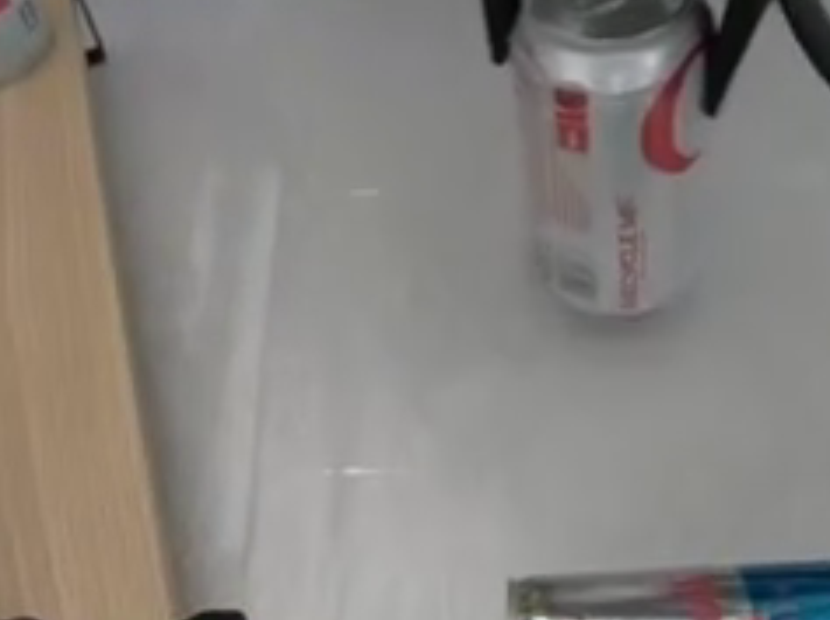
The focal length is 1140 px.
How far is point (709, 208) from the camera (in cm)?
48.2
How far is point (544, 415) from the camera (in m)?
0.428
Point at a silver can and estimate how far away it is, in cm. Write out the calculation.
Location: (611, 33)
Edge pixels: (523, 126), (705, 126)
Span in the image = 705 - 523 = 182 px
Real span ≈ 5.8 cm
Depth = focal length × real span / span in the image = 1140 × 5.8 / 182 = 36.3 cm
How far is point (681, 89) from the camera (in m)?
0.344
